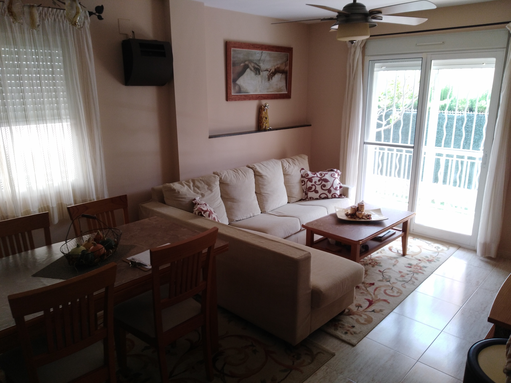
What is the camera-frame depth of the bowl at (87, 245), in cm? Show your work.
Edges: (64, 256), (121, 233)
Physical size across the view ≈ 35.4 cm
Apparent size = √((121 - 64)² + (256 - 233)²) = 61 px
Focal length ≈ 380 px
Depth = focal length × physical size / apparent size = 380 × 35.4 / 61 = 220.5 cm
